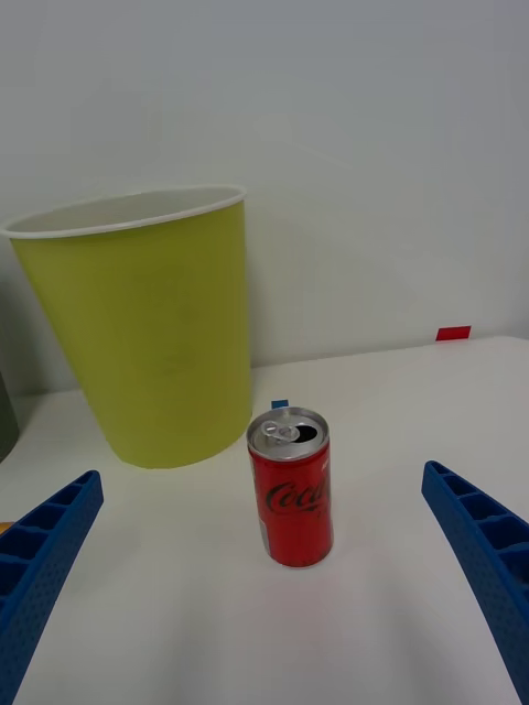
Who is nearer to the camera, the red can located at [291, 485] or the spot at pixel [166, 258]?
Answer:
The red can located at [291, 485] is in front.
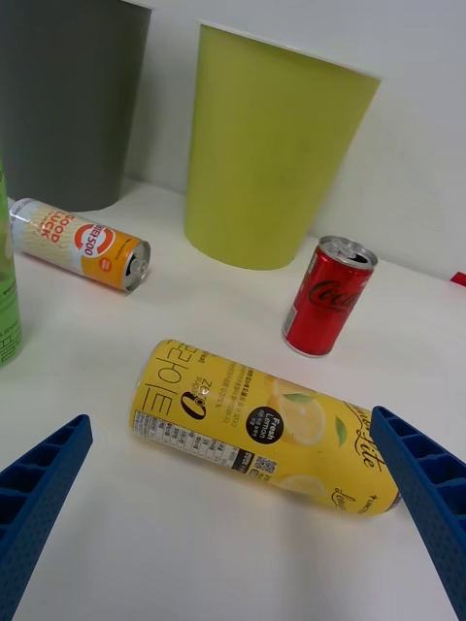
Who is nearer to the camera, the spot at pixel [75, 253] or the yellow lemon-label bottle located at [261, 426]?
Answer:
The yellow lemon-label bottle located at [261, 426] is in front.
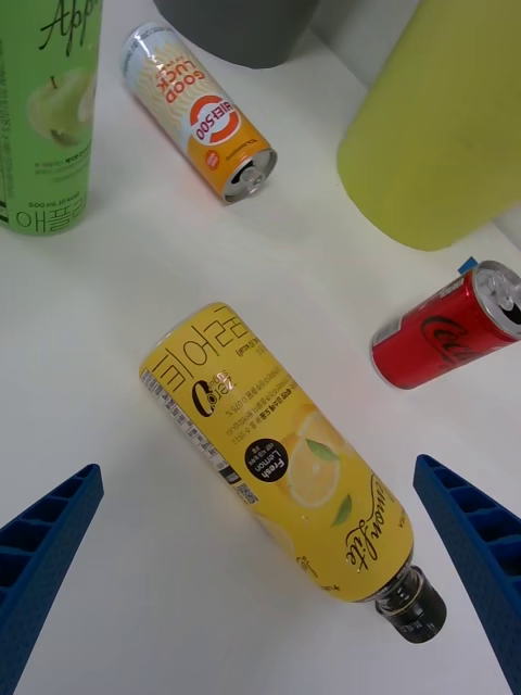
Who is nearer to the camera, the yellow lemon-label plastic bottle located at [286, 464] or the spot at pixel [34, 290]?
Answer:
The yellow lemon-label plastic bottle located at [286, 464] is in front.
